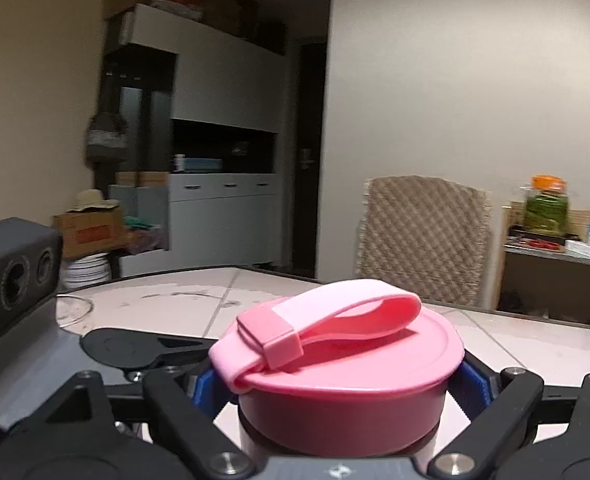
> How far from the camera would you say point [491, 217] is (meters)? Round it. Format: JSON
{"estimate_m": 1.1}
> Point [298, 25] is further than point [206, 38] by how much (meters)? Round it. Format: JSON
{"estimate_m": 0.3}
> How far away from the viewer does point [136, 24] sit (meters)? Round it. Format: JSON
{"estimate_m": 1.8}
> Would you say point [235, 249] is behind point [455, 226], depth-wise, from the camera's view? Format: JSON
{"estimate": true}
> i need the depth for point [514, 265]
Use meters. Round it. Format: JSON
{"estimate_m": 1.0}
